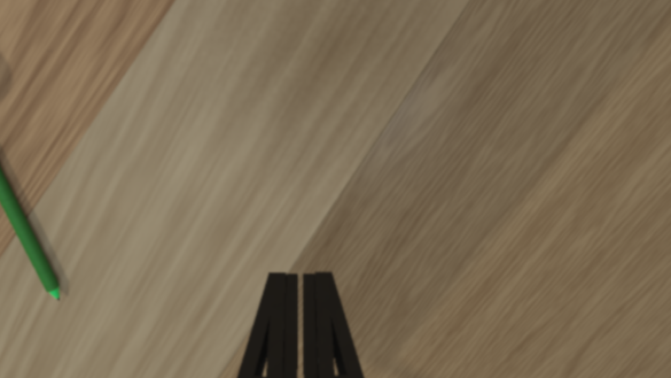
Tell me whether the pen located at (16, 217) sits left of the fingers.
Yes
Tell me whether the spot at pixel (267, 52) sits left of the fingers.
Yes
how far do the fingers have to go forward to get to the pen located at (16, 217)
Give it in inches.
For the fingertips to be even with the pen located at (16, 217), the arm must advance 8.0 inches.
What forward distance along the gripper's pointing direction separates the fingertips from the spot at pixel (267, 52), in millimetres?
The gripper's remaining advance to be level with the spot at pixel (267, 52) is 212 millimetres.
